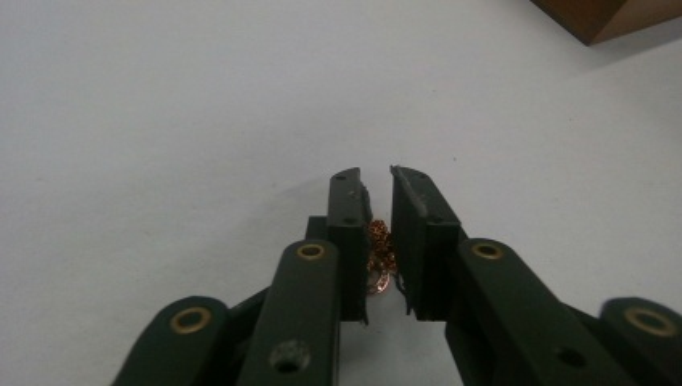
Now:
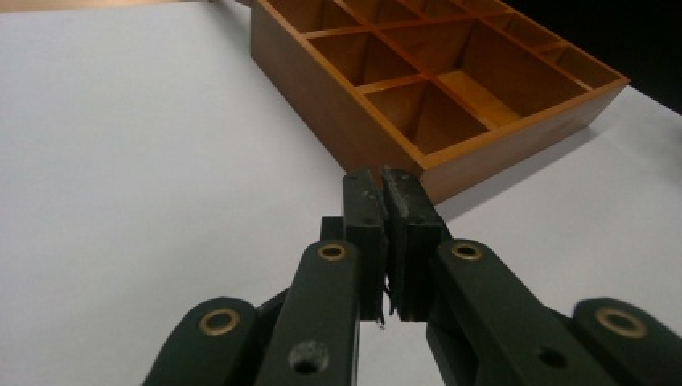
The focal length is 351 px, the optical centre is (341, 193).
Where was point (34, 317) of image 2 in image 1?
[247, 91]
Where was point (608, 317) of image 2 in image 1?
on the gripper
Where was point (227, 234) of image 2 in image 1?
[413, 42]
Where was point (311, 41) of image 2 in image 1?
out of view
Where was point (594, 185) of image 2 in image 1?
out of view
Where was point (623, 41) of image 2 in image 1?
out of view
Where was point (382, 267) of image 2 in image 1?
on the gripper
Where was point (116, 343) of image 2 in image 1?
[328, 120]
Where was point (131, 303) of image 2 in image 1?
[332, 89]
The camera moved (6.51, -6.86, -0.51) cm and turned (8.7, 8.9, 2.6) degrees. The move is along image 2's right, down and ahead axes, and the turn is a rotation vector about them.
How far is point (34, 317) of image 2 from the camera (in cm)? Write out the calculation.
Match in image 1: (247, 91)
Lens distortion: small
Without the rotation = (247, 91) rotated by (-8.7, -8.9, -2.6) degrees = (186, 148)
Shift in y = 148 - 317 = -169 px
Pixels from centre = 148 - 193 = -45 px
Depth = (focal length * move down - pixels from centre * move ahead) / shift = (351 * (-6.86) - (-45) * (-0.51)) / (-169) = (-2407.86 - 22.95) / (-169) = -2430.81 / (-169) = 14.4 cm
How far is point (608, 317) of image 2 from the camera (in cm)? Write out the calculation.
Match in image 1: it moves with the camera, so can't triangulate
Depth by eye: about 5.8 cm
